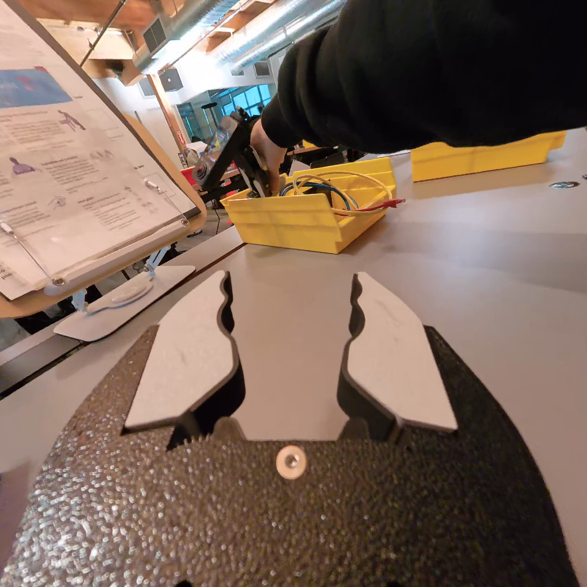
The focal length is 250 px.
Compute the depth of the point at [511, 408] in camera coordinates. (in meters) 0.161 meters
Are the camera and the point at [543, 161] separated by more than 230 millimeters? yes
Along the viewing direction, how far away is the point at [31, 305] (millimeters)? 288 millimeters
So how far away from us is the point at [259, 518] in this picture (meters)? 0.042 meters
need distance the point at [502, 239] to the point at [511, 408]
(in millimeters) 259 millimeters
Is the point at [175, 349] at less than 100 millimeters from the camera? yes
